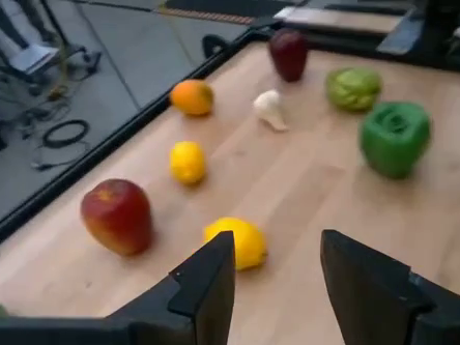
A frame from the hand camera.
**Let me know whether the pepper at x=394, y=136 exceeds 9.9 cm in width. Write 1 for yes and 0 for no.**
0

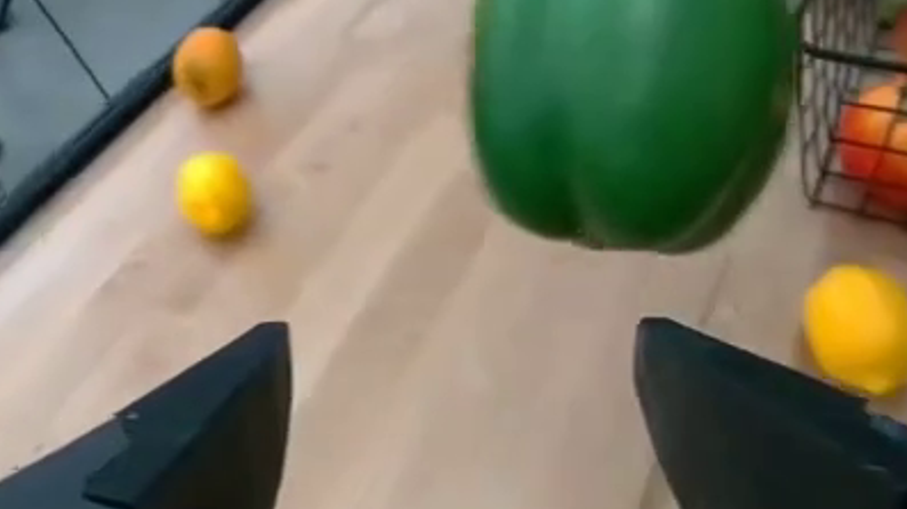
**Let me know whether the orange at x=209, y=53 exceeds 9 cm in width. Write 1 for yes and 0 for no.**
0

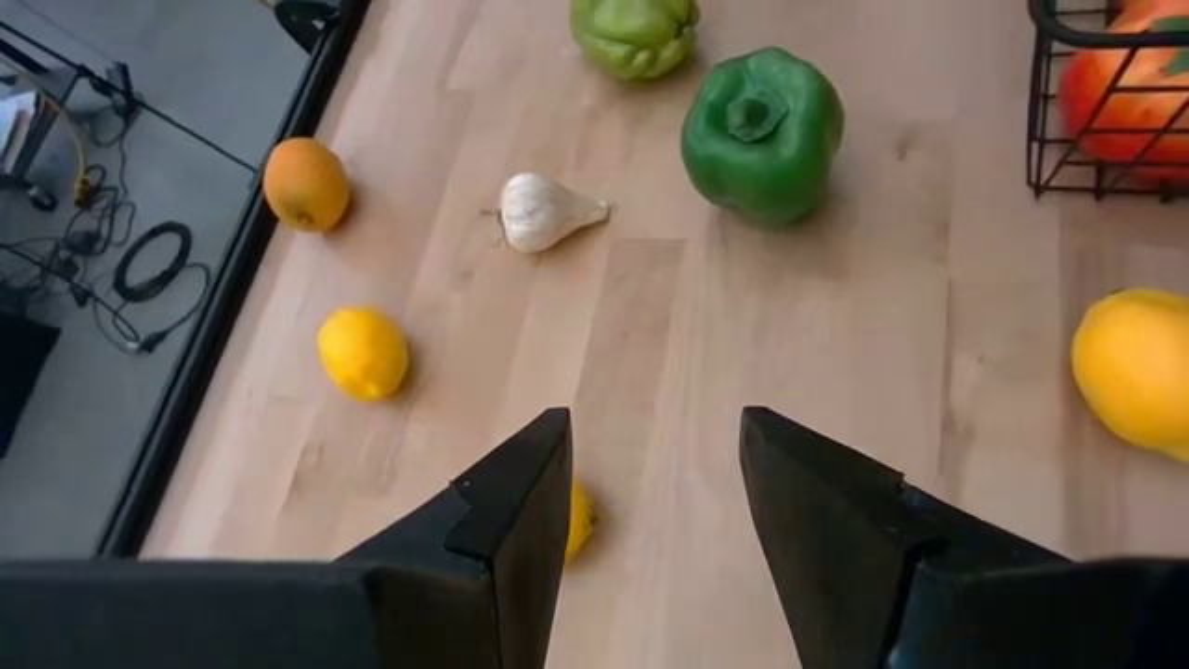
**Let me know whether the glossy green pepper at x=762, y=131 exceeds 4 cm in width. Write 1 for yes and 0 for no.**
1

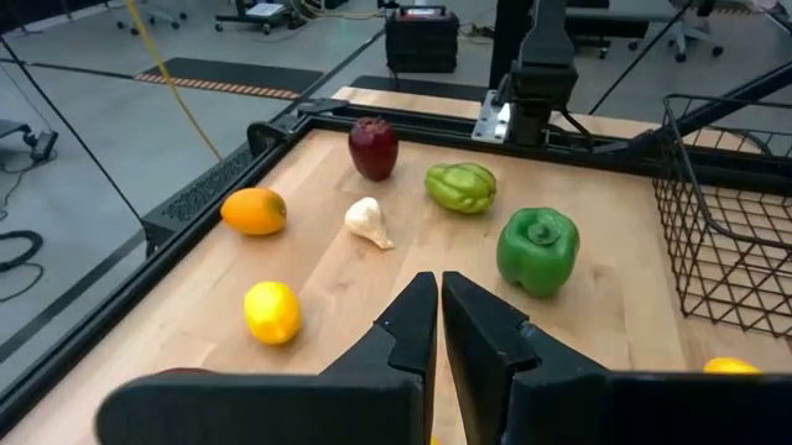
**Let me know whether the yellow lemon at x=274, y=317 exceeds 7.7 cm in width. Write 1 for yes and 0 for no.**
0

